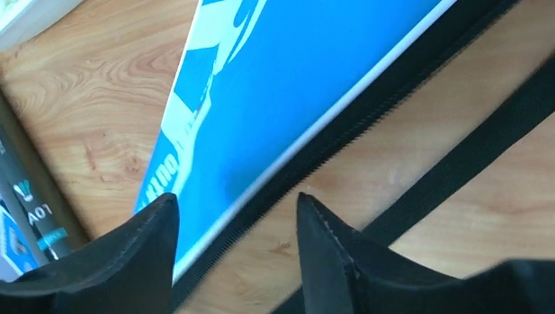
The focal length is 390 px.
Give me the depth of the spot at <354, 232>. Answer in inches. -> 4.1
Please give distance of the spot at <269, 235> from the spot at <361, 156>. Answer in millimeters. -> 109
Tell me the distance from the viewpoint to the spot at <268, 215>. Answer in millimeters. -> 322
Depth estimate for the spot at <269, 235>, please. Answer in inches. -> 12.8
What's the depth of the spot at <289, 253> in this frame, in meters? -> 0.319
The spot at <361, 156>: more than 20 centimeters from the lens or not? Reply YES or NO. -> YES
